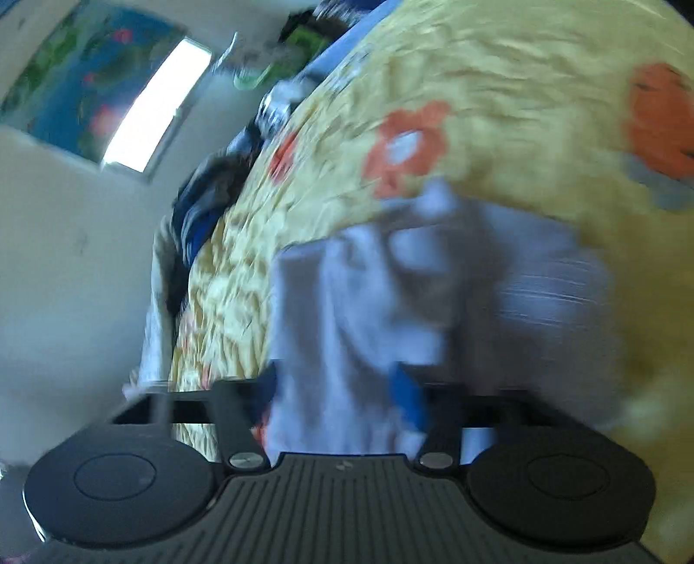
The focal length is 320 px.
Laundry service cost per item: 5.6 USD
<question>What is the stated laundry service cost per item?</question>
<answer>5.6 USD</answer>
<question>Please tell me the depth of point (551, 116) as seen from the camera. Answer in centimeters. Just the number.</question>
<answer>13.2</answer>
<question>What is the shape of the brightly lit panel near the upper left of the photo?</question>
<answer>The brightly lit panel is rectangular.</answer>
<question>Could you work out the distance between point (181, 253) and the bedspread at (499, 108), in centimeters? Just the number.</question>
<answer>84.0</answer>
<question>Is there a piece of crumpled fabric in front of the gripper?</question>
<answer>Yes, there is.</answer>
<question>Which sits in front relative to the camera, point (465, 79) or the bedspread at (499, 108)?</question>
<answer>bedspread at (499, 108)</answer>
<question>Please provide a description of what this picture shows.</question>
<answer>A black gripper is positioned over a crumpled greyish-purple cloth lying on a yellow floral bedspread, with a pale wall and a bright rectangular panel in the background.</answer>
